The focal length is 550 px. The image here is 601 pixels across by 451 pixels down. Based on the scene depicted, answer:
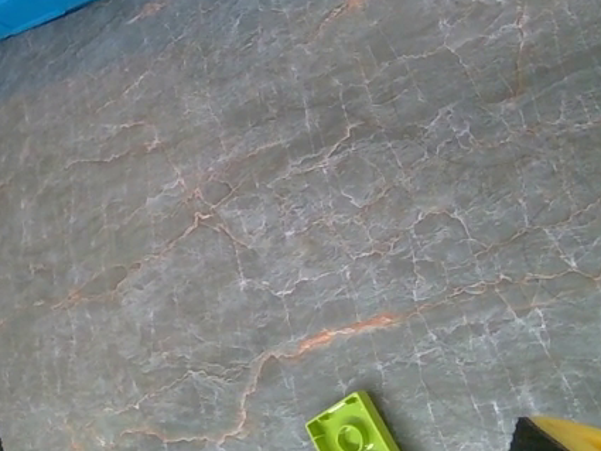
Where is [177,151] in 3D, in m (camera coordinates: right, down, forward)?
(-0.078, -0.046, 0.344)

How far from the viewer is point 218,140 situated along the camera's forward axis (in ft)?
1.08

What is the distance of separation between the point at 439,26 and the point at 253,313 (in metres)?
0.17

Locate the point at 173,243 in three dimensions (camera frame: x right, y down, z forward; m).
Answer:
(-0.078, 0.011, 0.334)

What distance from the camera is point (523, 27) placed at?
245 millimetres

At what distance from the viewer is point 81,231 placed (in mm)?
384

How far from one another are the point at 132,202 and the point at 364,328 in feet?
0.60

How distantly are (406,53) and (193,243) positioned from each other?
0.518 ft

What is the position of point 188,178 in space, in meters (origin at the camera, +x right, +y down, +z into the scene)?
(-0.069, -0.029, 0.336)

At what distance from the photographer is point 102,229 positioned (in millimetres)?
372

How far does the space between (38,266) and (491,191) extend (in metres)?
0.33

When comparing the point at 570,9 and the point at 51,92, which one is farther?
the point at 51,92

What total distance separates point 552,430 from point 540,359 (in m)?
0.15

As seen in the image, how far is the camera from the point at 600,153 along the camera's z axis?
0.22 m

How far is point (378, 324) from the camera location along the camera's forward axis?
258 millimetres

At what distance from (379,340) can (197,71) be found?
202 millimetres

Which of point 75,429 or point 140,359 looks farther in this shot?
point 75,429

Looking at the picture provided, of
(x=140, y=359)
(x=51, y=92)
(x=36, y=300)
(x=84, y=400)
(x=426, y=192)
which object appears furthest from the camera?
(x=51, y=92)

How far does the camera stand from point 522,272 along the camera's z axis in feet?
0.76

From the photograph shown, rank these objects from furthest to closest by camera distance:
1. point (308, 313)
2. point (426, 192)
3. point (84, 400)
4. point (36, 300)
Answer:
point (36, 300), point (84, 400), point (308, 313), point (426, 192)

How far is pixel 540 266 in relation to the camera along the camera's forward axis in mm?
227

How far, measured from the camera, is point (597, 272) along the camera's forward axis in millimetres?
216

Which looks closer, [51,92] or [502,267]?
[502,267]
